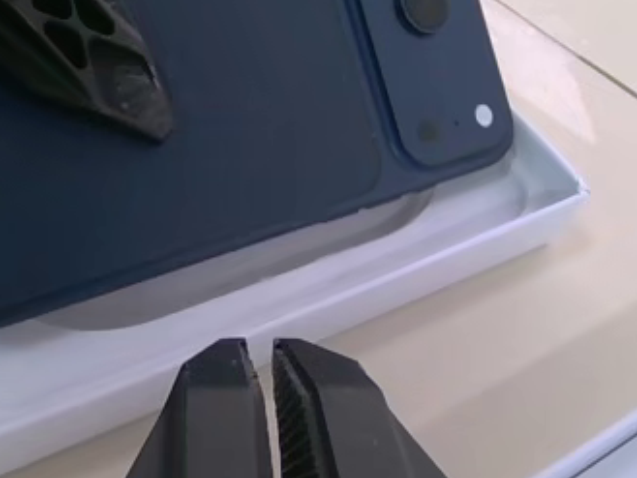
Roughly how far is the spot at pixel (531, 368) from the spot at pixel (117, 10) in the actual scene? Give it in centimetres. 13.9
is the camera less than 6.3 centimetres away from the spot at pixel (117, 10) No.
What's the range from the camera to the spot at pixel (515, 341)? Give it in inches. 8.5
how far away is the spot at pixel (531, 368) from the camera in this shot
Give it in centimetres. 21.1
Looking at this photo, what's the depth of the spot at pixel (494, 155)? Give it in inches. 8.2
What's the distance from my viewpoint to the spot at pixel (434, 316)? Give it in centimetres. 21.5
